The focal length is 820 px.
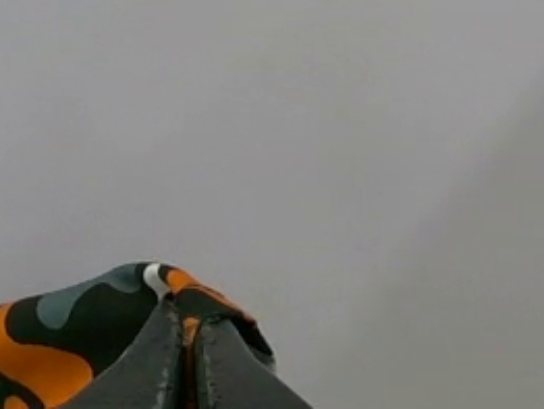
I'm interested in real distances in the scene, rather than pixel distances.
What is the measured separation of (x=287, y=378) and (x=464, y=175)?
0.75 meters

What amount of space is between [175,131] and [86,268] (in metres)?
0.25

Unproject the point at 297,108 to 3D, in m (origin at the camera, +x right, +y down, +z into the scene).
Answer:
(0.021, -0.095, 0.845)

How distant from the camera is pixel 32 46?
91.9cm

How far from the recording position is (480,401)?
0.91m

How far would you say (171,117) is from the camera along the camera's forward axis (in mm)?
898

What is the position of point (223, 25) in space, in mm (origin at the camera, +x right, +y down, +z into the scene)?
(-55, -180, 833)

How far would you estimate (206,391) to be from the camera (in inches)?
3.42

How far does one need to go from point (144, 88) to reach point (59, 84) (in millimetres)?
112

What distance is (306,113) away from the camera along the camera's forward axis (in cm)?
84.3

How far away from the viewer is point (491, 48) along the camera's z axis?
759 mm

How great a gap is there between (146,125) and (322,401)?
0.85m

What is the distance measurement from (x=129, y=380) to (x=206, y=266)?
881 mm

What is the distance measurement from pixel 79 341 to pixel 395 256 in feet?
2.39

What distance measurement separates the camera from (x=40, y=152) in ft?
3.21

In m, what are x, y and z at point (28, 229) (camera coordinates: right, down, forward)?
(-0.324, 0.036, 1.039)

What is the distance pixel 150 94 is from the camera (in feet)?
2.93

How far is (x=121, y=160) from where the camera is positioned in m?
0.94
